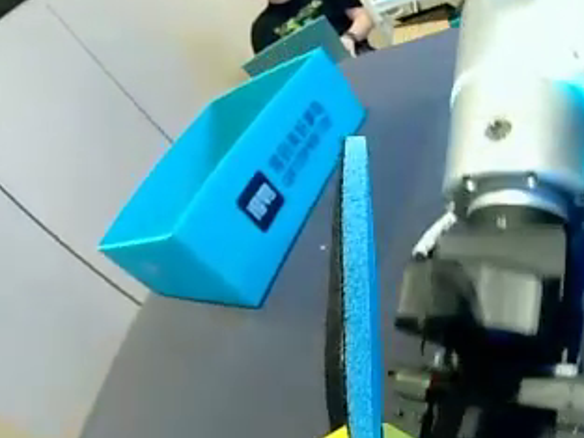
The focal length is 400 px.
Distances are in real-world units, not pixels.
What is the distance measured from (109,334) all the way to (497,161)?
75.05 inches

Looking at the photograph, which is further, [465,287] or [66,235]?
[66,235]

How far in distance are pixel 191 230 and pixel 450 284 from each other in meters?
0.308

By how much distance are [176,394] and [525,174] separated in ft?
1.491

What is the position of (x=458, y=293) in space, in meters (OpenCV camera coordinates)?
(0.064, 0.028, 0.140)

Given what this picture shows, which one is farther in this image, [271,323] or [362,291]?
[271,323]

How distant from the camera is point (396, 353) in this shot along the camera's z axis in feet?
0.992

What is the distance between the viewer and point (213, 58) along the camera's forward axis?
2330 mm

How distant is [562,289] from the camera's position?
14.1cm

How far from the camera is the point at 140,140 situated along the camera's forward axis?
196.6cm

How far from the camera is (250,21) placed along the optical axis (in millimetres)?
2409

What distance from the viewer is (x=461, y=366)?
185 mm

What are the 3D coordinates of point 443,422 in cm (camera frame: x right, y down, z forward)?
(8.4, 11.6, 19.2)

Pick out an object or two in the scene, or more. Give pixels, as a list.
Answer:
- blue insole (355, 265)

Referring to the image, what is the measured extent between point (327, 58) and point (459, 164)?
1.425 ft

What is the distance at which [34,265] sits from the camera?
148.2 cm

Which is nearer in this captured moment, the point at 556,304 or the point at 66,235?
the point at 556,304

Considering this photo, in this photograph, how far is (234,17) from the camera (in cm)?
237.4
